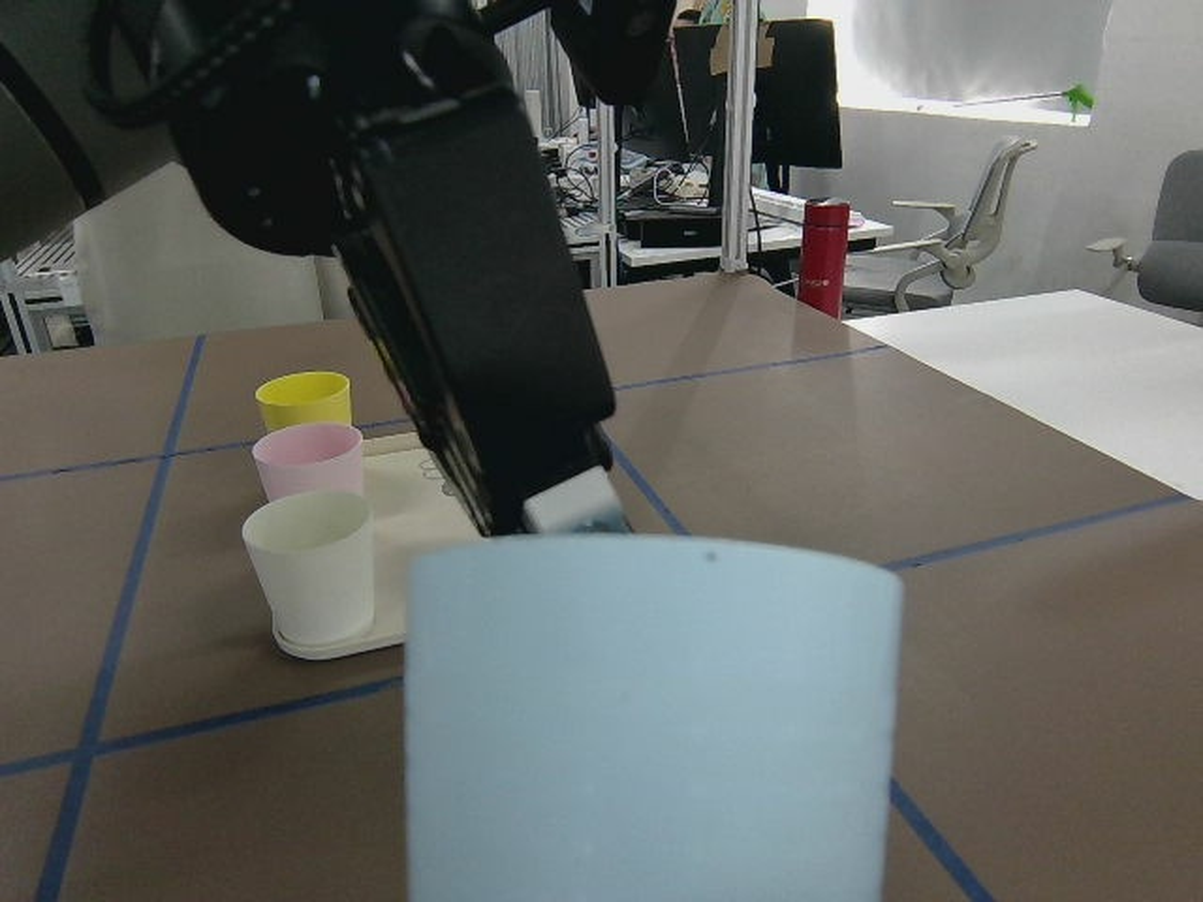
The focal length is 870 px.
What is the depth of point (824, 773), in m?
0.139
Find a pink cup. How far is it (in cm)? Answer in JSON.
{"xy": [311, 455], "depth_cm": 66.1}
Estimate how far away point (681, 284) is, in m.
1.320
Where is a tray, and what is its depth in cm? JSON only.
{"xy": [420, 517], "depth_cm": 70.0}
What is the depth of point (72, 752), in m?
0.478
